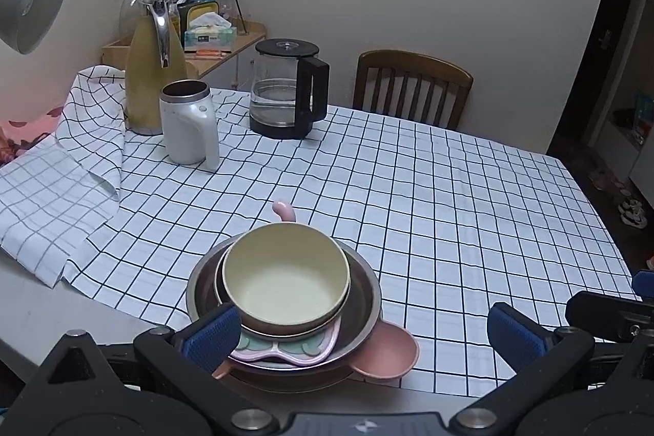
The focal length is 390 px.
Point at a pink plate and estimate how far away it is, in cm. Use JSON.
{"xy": [390, 355], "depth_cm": 35.3}
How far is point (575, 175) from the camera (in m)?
2.641
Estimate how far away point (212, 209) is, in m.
0.552
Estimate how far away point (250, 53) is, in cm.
127.6
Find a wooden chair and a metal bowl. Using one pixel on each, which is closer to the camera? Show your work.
Wooden chair: at (410, 88), depth ≈ 148.4 cm
Metal bowl: at (359, 309), depth ≈ 35.6 cm
Depths: 35.6 < 148.4
Closer to the camera: metal bowl
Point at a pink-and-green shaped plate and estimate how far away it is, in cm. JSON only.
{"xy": [287, 350], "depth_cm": 29.4}
